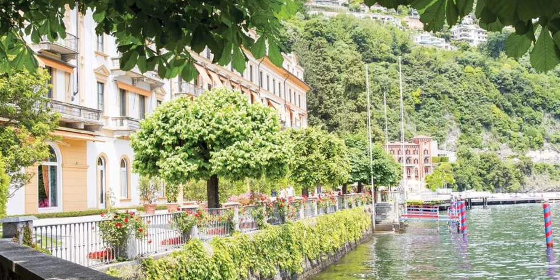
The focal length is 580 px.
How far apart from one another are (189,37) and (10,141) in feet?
53.5

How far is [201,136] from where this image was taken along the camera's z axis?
792 inches

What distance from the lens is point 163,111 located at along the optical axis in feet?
67.3

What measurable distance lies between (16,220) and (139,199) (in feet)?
66.6

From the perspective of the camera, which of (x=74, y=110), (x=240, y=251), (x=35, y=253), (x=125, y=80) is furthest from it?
(x=125, y=80)

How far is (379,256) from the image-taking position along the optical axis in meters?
28.2

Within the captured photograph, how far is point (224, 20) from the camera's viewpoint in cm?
376

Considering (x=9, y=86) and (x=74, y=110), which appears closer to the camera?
(x=9, y=86)

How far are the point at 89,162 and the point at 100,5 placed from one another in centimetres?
2381

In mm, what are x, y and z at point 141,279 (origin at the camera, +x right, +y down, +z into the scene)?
(-2550, 2567, 10731)

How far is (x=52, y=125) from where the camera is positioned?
65.2ft

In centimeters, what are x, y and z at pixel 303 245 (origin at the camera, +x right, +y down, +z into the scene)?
(84, 385, 2120)

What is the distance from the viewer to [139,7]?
139 inches

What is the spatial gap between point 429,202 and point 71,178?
51970 mm

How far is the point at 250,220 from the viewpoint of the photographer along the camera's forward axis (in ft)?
59.2

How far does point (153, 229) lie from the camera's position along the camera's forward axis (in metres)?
12.5

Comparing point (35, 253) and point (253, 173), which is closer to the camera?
point (35, 253)

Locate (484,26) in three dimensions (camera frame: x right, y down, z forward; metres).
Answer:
(0.93, -0.52, 2.64)

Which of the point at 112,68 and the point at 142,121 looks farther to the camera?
the point at 112,68

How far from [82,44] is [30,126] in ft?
26.9

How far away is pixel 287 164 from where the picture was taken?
21619 millimetres

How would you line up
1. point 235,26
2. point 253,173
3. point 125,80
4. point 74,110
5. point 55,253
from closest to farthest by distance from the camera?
point 235,26
point 55,253
point 253,173
point 74,110
point 125,80

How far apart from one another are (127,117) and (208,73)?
414 inches
